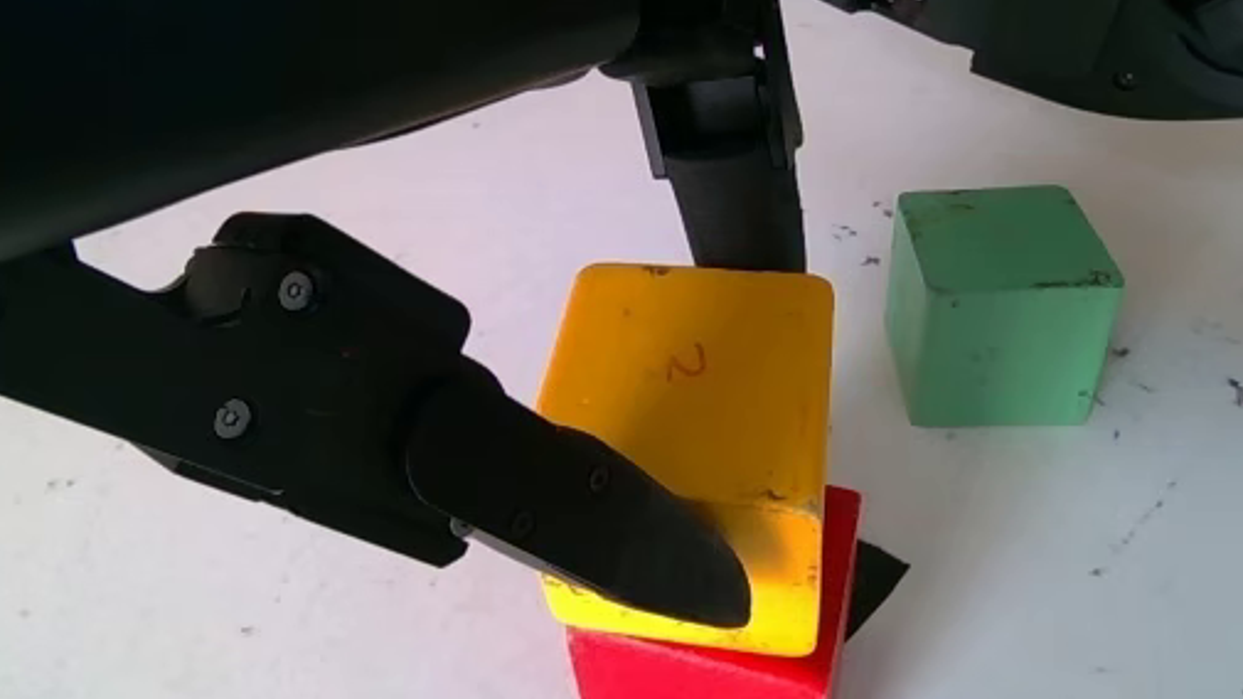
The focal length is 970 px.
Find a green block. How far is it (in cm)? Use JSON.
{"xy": [1007, 286], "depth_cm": 24.1}
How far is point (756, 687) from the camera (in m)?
0.17
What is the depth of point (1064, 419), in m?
0.26
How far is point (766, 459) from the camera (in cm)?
14.0
